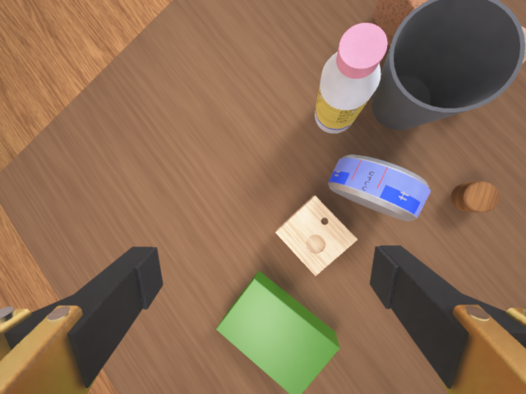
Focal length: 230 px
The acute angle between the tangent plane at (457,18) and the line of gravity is 9 deg.
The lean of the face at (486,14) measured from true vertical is 9 deg.
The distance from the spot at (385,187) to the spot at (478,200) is 0.12 metres.
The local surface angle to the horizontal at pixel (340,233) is 0 deg.
